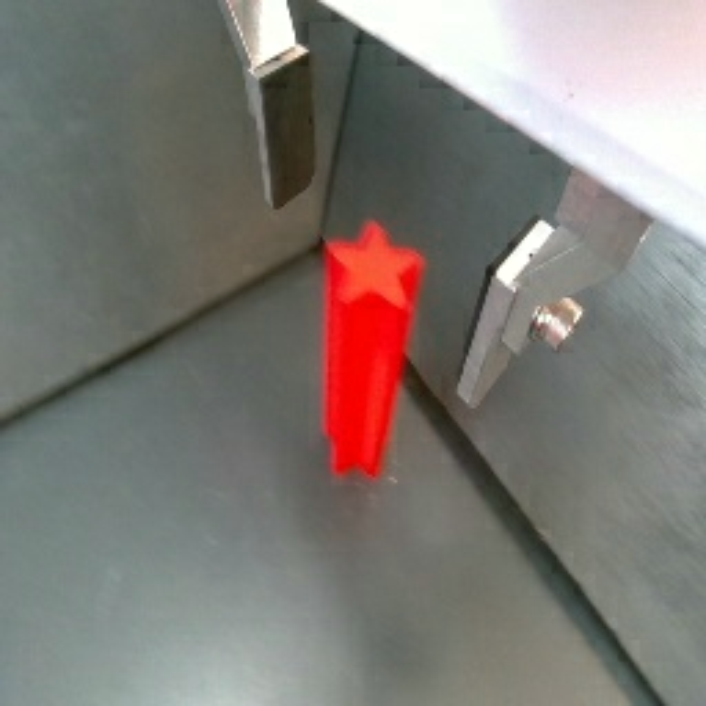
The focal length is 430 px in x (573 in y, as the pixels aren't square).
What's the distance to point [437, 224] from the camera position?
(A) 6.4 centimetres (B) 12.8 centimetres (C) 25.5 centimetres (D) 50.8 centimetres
(C) 25.5 centimetres
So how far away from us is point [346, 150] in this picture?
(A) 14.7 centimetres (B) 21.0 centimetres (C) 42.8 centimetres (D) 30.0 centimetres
(D) 30.0 centimetres
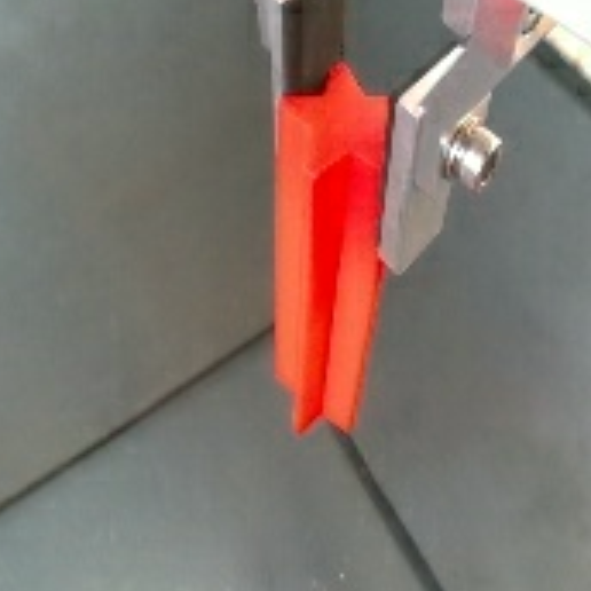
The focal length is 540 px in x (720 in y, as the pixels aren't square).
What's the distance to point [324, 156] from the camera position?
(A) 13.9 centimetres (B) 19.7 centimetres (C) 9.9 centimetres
(A) 13.9 centimetres
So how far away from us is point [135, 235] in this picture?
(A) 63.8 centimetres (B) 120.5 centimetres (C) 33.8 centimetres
(C) 33.8 centimetres
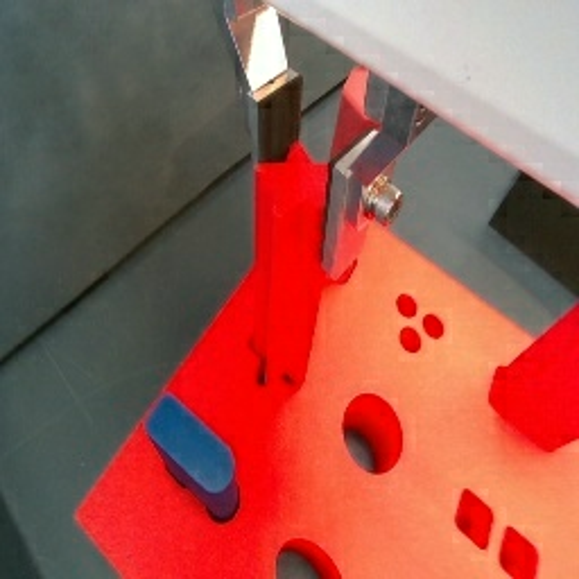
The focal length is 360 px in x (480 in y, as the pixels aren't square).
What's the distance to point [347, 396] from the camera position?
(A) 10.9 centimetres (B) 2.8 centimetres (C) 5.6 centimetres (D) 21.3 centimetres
(D) 21.3 centimetres
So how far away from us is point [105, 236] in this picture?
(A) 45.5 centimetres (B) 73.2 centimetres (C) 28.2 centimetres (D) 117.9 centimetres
(C) 28.2 centimetres
